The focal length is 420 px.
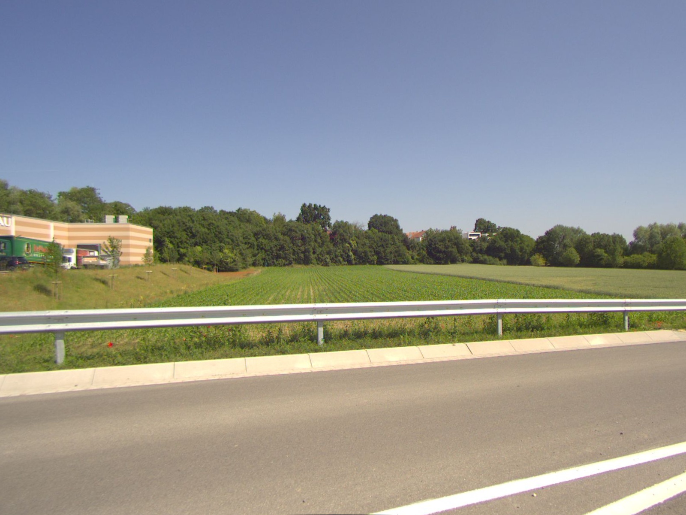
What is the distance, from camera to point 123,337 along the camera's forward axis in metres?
22.9

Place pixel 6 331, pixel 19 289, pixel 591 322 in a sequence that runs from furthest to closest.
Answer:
pixel 19 289 → pixel 591 322 → pixel 6 331

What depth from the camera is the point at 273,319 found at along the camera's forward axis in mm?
7335

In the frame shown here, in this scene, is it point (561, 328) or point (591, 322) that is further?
point (591, 322)

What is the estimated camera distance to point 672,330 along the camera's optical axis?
1007 cm

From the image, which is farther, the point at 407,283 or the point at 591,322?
the point at 407,283

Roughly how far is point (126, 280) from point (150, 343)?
31662mm

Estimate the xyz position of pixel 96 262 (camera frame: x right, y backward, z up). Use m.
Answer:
(-28.63, -49.01, -0.51)

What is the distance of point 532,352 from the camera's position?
7.38 m

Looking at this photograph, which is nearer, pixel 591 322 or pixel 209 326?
pixel 209 326

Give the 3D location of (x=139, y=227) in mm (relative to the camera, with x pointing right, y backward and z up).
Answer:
(-34242, -71121, 4803)

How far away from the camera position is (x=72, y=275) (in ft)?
132

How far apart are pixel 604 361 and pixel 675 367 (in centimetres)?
95

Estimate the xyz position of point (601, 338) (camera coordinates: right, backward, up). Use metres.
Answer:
(5.54, -9.04, -1.67)

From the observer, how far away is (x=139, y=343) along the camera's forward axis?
21.7 m

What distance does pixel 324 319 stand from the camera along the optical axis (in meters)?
7.95

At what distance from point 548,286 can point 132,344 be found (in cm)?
4927

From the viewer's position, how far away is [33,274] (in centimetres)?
3517

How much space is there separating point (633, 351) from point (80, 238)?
243 feet

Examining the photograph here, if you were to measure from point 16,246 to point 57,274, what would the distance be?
912 centimetres

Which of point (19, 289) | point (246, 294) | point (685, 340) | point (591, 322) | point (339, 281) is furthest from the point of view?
point (339, 281)

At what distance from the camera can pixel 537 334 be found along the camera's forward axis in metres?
8.61

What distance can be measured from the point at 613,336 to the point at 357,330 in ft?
18.7
